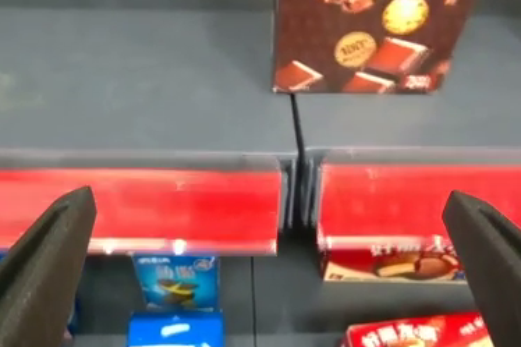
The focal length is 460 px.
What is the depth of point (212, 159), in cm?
21.9
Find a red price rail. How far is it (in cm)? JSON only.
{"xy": [179, 211], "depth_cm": 23.1}
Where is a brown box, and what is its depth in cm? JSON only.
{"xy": [371, 20], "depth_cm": 21.4}
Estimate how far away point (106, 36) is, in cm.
28.0
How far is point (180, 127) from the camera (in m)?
0.230
